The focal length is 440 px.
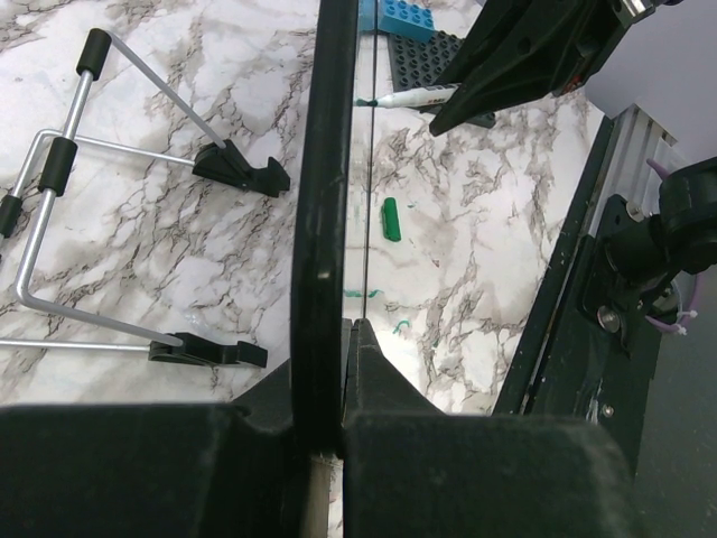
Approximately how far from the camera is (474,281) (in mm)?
422

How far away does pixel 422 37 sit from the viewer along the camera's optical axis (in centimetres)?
50.6

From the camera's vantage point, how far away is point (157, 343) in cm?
27.8

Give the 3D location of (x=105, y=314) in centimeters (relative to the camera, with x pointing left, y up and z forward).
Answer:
(16.9, -2.6, 28.7)

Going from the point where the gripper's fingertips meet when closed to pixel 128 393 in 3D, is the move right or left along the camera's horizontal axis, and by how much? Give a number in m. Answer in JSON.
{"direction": "left", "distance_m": 0.141}

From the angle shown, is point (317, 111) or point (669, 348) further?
point (669, 348)

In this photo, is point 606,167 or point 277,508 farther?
point 606,167

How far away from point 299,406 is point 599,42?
259mm

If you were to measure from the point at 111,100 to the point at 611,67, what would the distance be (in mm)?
662

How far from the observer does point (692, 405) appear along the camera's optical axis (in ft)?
1.559

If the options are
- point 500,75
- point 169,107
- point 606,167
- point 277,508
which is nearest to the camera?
point 277,508

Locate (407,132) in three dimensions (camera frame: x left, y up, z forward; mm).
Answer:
(-48, 149, 461)

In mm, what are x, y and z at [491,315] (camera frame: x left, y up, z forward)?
(-123, -39, 414)

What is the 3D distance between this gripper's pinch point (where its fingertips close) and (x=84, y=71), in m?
0.193

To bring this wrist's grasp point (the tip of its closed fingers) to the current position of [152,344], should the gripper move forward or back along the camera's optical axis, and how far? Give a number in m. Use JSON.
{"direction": "forward", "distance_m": 0.131}

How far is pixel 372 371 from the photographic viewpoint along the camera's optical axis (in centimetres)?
9.9

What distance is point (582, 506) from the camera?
30 mm

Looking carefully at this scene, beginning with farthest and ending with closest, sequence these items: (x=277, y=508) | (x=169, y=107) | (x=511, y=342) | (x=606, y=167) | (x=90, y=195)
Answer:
(x=606, y=167) > (x=511, y=342) > (x=169, y=107) > (x=90, y=195) > (x=277, y=508)

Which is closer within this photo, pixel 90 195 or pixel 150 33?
pixel 90 195

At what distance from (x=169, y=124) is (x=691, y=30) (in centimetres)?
65.6

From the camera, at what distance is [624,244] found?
1.576 feet

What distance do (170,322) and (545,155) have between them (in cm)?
46.9

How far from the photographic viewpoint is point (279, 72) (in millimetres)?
422

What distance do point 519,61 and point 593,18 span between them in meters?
0.038

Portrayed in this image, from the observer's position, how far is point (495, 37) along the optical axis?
0.813ft

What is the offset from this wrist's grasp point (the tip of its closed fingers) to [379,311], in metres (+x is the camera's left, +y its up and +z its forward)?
(-0.021, -0.012, 0.220)

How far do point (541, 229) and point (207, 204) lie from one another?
0.353 meters
